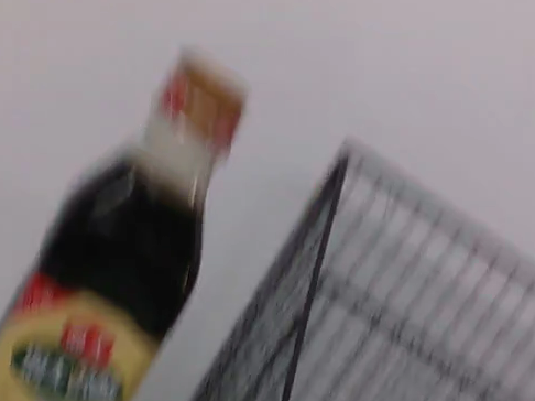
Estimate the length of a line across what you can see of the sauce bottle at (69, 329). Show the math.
True size: about 5.2 cm
Edge pixels: (16, 301), (146, 370)
Apparent size = sqrt((146 - 16)^2 + (370 - 301)^2) = 147 px
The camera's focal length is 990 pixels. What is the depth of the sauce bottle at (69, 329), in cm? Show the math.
Depth = focal length * true size / apparent size = 990 * 5.2 / 147 = 35.0 cm
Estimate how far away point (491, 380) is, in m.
0.534
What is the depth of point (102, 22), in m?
0.474
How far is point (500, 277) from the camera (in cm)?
51.7
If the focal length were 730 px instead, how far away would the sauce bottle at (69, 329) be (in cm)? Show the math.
Depth = focal length * true size / apparent size = 730 * 5.2 / 147 = 25.8 cm
